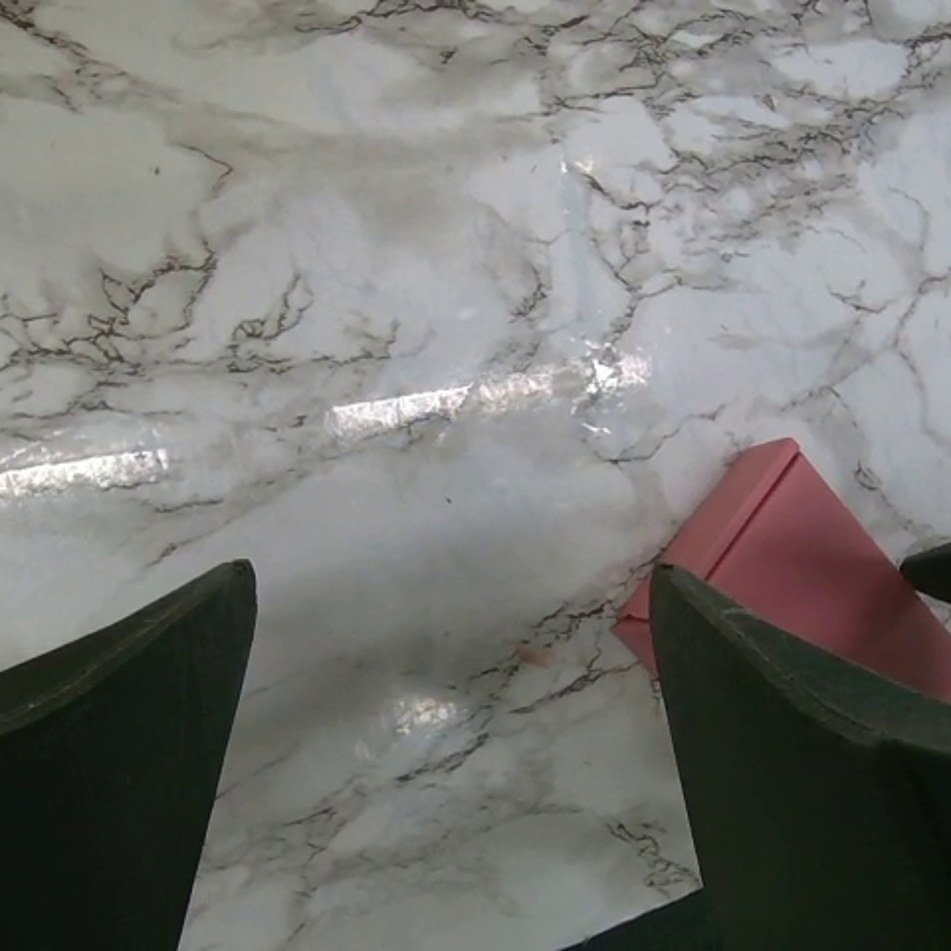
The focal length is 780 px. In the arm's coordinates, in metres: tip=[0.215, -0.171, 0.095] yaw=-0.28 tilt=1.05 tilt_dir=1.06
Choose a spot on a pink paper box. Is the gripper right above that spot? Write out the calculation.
Pink paper box: pixel (775, 539)
Spot straight below the gripper: (357, 584)
Offset right in the image ~ 0.130 m
Offset up in the image ~ 0.014 m
Image right, in the arm's axes = (cos(yaw), sin(yaw)) = (cos(-0.28), sin(-0.28)) = (0.961, -0.276)
Image up, in the arm's axes = (-sin(yaw), cos(yaw)) = (0.276, 0.961)
Move = offset right * image right + offset up * image up = 0.130 * (0.961, -0.276) + 0.014 * (0.276, 0.961) = (0.129, -0.022) m
Goal = tip + move = (0.215, -0.171) + (0.129, -0.022) = (0.344, -0.193) m
Distance to move = sqrt(0.129**2 + (-0.022)**2) = 0.131 m
Lined up (within 0.02 m)? 0.131 >= 0.02, so no
